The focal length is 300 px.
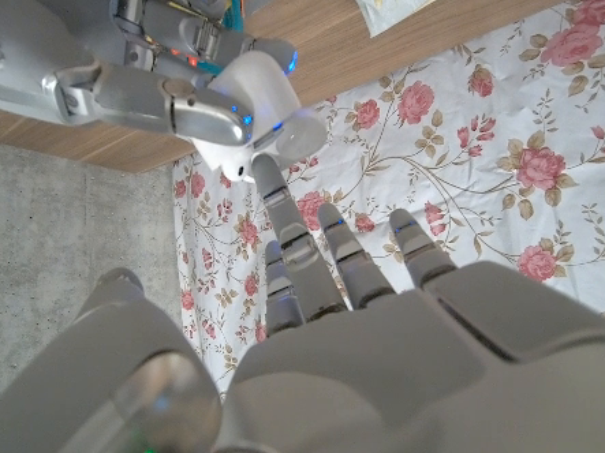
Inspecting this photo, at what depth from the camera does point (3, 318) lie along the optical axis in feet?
2.07

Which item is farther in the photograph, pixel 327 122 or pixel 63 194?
pixel 63 194

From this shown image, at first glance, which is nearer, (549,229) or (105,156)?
(549,229)

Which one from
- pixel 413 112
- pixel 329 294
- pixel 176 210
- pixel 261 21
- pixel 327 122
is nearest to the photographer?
pixel 329 294

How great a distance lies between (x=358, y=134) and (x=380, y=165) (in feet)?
0.25

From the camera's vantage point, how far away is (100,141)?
714mm

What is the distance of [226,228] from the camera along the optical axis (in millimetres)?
813

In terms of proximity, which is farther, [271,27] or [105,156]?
[105,156]

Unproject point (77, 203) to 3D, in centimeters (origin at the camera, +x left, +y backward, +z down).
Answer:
(61.2, -79.5, -5.6)

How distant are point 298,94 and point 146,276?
69.9 centimetres

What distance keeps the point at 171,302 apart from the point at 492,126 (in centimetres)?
95.9

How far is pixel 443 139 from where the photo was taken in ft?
1.75

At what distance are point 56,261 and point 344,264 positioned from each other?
88.2cm

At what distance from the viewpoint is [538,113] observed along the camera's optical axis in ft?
1.52

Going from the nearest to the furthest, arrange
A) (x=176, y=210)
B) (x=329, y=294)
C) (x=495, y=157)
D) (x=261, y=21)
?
1. (x=329, y=294)
2. (x=261, y=21)
3. (x=495, y=157)
4. (x=176, y=210)

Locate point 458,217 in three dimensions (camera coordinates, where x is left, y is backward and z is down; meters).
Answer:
(-0.258, -0.519, -0.013)

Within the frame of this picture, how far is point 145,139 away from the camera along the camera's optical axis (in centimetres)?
72.9

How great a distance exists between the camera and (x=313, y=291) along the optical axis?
0.391 feet

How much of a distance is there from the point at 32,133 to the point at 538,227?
973 millimetres

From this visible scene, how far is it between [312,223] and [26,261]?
2.215 ft

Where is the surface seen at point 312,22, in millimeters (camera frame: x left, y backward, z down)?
(-12, -437, -264)

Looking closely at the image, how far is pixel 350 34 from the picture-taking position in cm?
46.9

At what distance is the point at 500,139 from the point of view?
486mm
